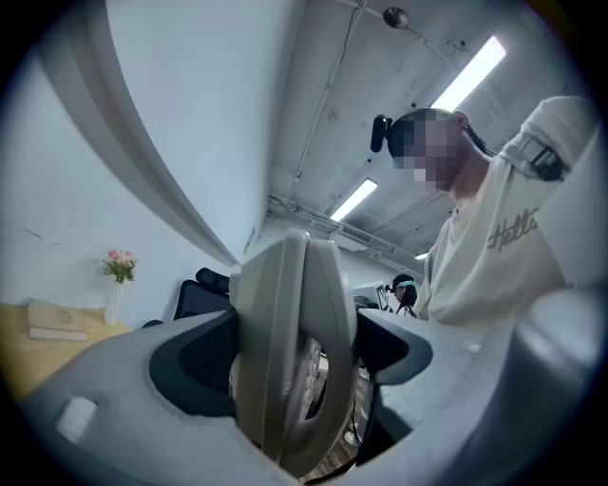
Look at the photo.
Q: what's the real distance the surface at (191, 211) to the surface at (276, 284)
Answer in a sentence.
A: The vector from the surface at (191, 211) to the surface at (276, 284) has a length of 113.0 centimetres.
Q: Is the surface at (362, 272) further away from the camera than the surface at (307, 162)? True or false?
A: True.
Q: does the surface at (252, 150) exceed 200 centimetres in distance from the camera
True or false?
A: False.
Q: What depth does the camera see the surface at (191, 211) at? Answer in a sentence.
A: The surface at (191, 211) appears at a camera distance of 86.6 centimetres.
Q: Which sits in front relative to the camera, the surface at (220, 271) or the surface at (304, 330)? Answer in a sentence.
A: Depth-wise, of the surface at (220, 271) and the surface at (304, 330), the nearer is the surface at (304, 330).
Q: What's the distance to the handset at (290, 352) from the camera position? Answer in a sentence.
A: The distance between the lens and the handset at (290, 352) is 7.8 centimetres.
